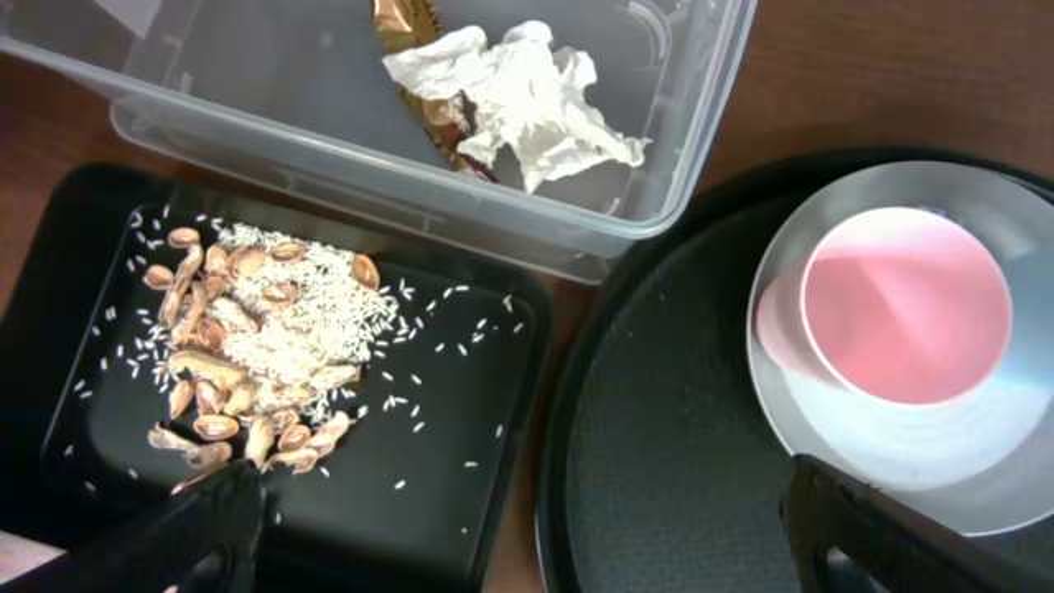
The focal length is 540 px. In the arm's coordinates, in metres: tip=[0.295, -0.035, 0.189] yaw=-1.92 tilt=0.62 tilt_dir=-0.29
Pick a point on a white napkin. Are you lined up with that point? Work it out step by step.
White napkin: pixel (521, 81)
Where the gripper would land if lowered straight down: (540, 423)
Error right in the image ~ -0.011 m
Error up in the image ~ 0.171 m
Image right, in the arm's axes = (cos(yaw), sin(yaw)) = (cos(-1.92), sin(-1.92)) = (-0.342, -0.940)
Image up, in the arm's axes = (-sin(yaw), cos(yaw)) = (0.940, -0.342)
Move = error right * image right + error up * image up = -0.011 * (-0.342, -0.940) + 0.171 * (0.940, -0.342) = (0.165, -0.048) m
Target = tip + move = (0.295, -0.035) + (0.165, -0.048) = (0.460, -0.083) m
Distance to move = sqrt(0.165**2 + (-0.048)**2) = 0.172 m
Lined up (within 0.02 m)? 0.172 >= 0.02, so no
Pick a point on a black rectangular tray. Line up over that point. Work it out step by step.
Black rectangular tray: pixel (368, 536)
Where the gripper would land if lowered straight down: (540, 423)
Error right in the image ~ -0.091 m
Error up in the image ~ -0.061 m
Image right, in the arm's axes = (cos(yaw), sin(yaw)) = (cos(-1.92), sin(-1.92)) = (-0.342, -0.940)
Image up, in the arm's axes = (-sin(yaw), cos(yaw)) = (0.940, -0.342)
Move = error right * image right + error up * image up = -0.091 * (-0.342, -0.940) + (-0.061) * (0.940, -0.342) = (-0.026, 0.106) m
Target = tip + move = (0.295, -0.035) + (-0.026, 0.106) = (0.269, 0.071) m
Distance to move = sqrt((-0.026)**2 + 0.106**2) = 0.109 m
Already lined up (within 0.02 m)? 0.109 >= 0.02, so no
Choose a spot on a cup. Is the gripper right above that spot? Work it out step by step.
Cup: pixel (886, 312)
Where the gripper would land if lowered straight down: (540, 423)
Error right in the image ~ 0.162 m
Error up in the image ~ 0.055 m
Image right, in the arm's axes = (cos(yaw), sin(yaw)) = (cos(-1.92), sin(-1.92)) = (-0.342, -0.940)
Image up, in the arm's axes = (-sin(yaw), cos(yaw)) = (0.940, -0.342)
Move = error right * image right + error up * image up = 0.162 * (-0.342, -0.940) + 0.055 * (0.940, -0.342) = (-0.004, -0.171) m
Target = tip + move = (0.295, -0.035) + (-0.004, -0.171) = (0.291, -0.206) m
Distance to move = sqrt((-0.004)**2 + (-0.171)**2) = 0.171 m
Lined up (within 0.02 m)? 0.171 >= 0.02, so no
